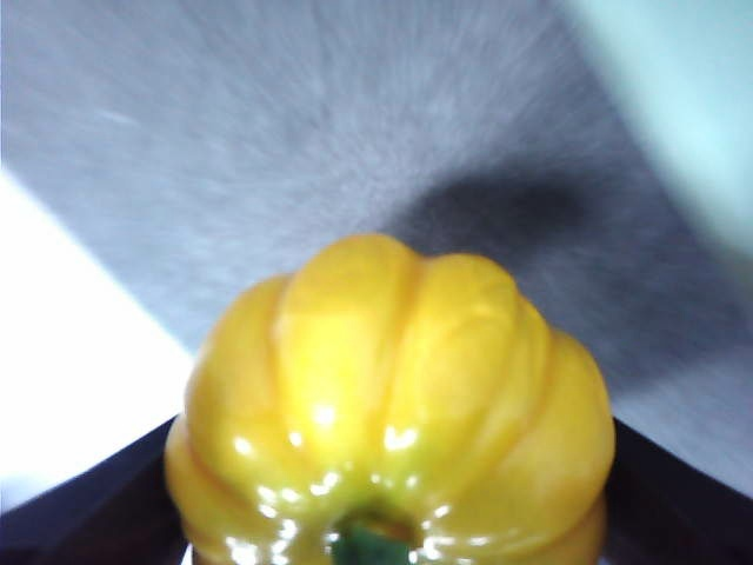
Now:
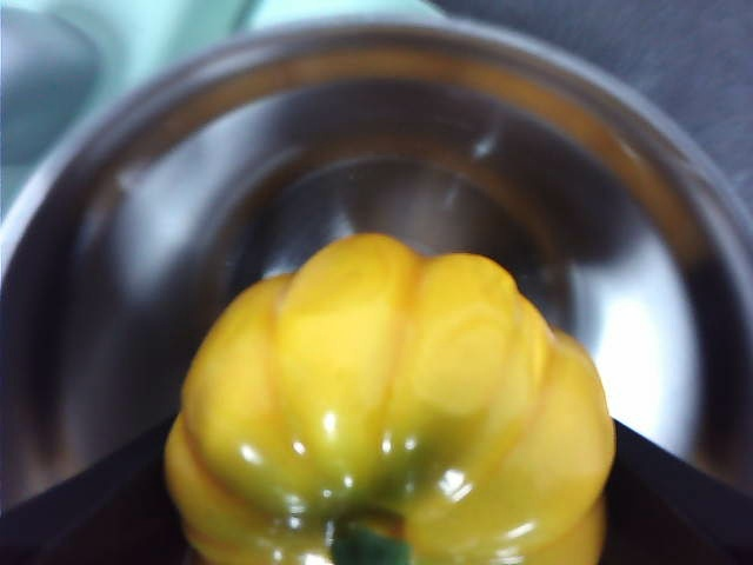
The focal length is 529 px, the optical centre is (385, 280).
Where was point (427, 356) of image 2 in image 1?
moved
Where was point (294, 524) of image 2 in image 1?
moved
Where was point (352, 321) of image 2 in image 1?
moved
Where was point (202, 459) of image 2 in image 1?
on the gripper
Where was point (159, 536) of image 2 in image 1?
on the gripper
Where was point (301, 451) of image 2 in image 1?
moved
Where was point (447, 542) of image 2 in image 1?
moved
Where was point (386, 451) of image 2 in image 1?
moved
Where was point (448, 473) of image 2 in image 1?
moved
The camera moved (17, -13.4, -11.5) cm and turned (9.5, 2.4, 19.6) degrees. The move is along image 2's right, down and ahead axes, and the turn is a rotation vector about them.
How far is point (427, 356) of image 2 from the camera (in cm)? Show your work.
Same point in image 1: it moved, so can't triangulate
Depth by eye ≈ 7.4 cm
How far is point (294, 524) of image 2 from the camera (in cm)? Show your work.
Same point in image 1: it moved, so can't triangulate
Depth by eye ≈ 7.3 cm
